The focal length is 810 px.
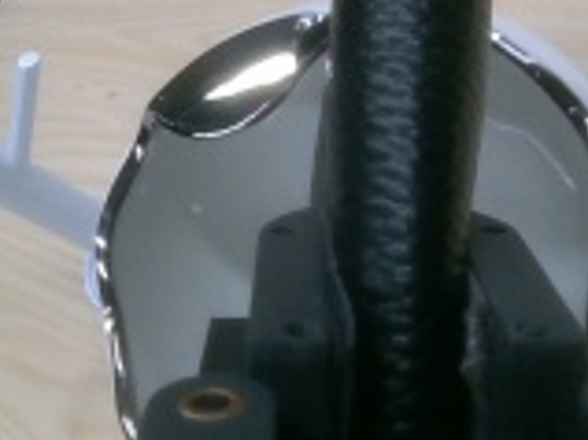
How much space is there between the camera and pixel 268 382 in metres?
0.076

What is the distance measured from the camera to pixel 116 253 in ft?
0.668

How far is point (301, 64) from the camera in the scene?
16.9 cm

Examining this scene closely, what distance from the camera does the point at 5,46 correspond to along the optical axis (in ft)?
1.714

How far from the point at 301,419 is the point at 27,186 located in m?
0.238

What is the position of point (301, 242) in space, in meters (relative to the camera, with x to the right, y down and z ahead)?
(0.001, 0.003, 0.097)

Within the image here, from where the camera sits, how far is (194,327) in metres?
0.225

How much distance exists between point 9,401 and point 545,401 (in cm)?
33.8

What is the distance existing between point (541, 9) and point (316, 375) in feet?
0.813

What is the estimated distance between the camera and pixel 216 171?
8.16 inches

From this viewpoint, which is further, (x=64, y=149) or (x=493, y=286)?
(x=64, y=149)

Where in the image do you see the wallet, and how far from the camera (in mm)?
(412, 53), 90 mm

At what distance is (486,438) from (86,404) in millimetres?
286

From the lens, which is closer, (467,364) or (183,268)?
(467,364)

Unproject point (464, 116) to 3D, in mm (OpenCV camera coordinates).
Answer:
(19, -12, 91)

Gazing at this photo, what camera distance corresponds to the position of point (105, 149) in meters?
0.410

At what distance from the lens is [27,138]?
10.99 inches

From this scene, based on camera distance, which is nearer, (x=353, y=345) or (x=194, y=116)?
(x=353, y=345)
